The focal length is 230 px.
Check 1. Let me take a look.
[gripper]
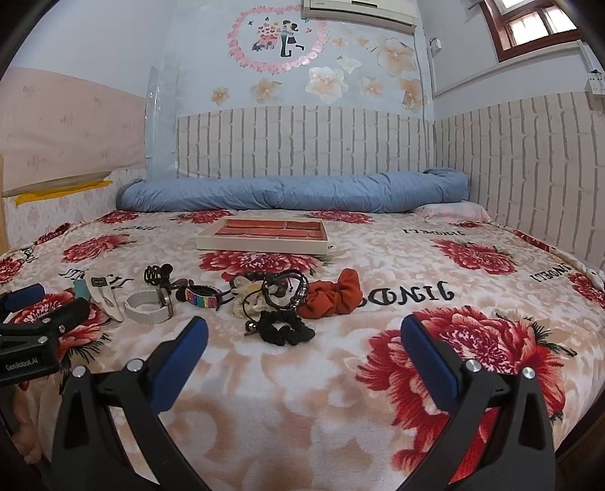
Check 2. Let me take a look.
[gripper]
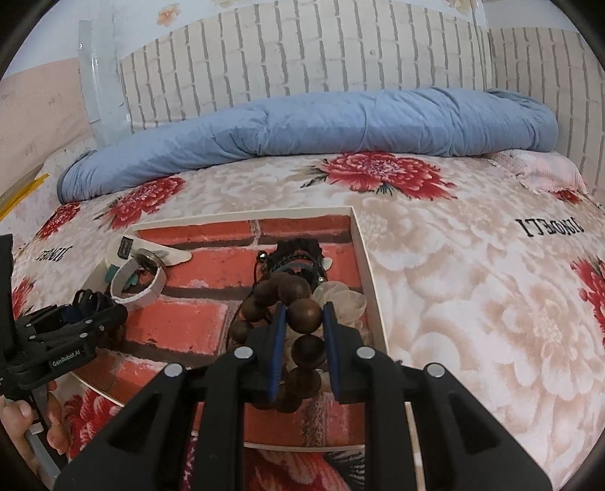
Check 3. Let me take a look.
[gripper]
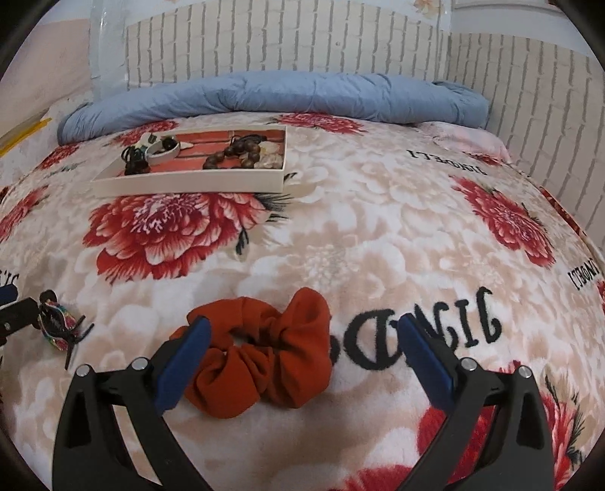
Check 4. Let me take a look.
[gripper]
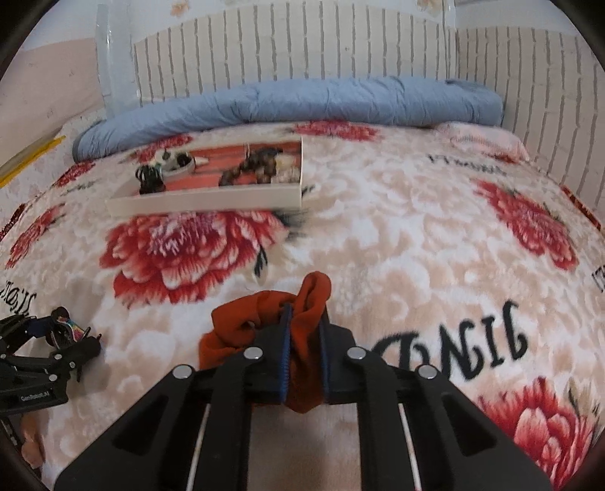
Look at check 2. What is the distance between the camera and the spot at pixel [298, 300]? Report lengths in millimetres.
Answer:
Its depth is about 116 mm.
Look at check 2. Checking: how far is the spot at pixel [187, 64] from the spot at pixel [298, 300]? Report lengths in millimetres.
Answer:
~1130 mm
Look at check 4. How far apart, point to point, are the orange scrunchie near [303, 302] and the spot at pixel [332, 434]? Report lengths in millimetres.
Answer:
roughly 84 mm
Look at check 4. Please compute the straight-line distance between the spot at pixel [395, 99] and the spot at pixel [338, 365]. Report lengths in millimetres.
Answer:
About 860 mm.
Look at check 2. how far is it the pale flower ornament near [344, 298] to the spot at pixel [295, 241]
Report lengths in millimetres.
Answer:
Straight line: 97 mm.
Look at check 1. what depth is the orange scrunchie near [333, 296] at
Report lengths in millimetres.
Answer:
307 mm.
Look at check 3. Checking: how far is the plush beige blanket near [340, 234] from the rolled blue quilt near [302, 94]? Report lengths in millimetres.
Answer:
Straight line: 663 mm.
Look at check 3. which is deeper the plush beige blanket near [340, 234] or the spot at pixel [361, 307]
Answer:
My answer is the plush beige blanket near [340, 234].
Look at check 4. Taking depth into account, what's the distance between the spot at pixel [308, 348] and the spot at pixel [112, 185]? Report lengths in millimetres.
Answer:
595 mm or so.
